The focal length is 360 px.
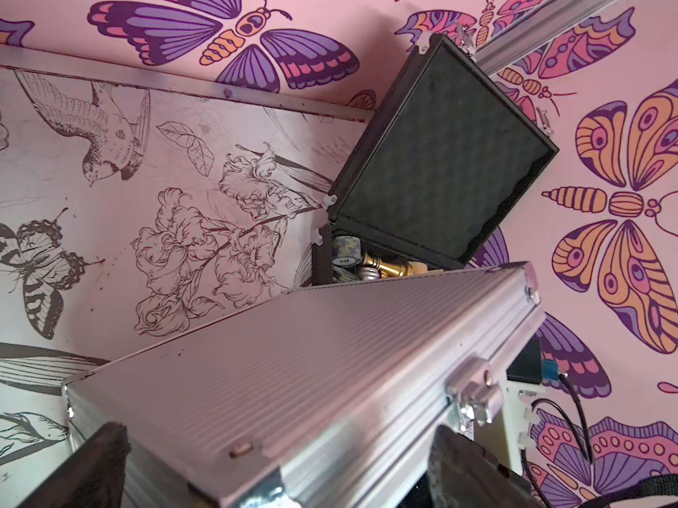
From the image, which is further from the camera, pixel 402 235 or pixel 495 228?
pixel 495 228

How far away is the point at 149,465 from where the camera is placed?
0.098 metres

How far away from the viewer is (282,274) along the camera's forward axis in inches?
15.64

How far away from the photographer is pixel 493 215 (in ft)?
1.978

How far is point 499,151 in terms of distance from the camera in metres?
0.515

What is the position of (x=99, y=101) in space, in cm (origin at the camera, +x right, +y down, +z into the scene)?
(-21.7, -12.9, 29.0)

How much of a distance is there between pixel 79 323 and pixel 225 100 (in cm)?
27.7

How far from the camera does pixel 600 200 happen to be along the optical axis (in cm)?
54.7

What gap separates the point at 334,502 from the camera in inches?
3.92

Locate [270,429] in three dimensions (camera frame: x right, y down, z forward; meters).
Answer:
(-0.020, 0.046, 0.102)

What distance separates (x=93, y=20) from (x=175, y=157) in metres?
0.126

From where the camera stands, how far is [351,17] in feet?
1.324

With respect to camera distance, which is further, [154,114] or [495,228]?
[495,228]

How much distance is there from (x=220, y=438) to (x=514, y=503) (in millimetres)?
71

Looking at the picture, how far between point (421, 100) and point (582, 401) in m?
0.483

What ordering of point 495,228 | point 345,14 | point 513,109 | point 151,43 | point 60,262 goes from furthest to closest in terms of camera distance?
point 495,228, point 513,109, point 345,14, point 151,43, point 60,262

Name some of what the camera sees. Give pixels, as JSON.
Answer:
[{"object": "silver lid", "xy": [311, 360]}]

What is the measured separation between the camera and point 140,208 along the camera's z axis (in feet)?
0.976
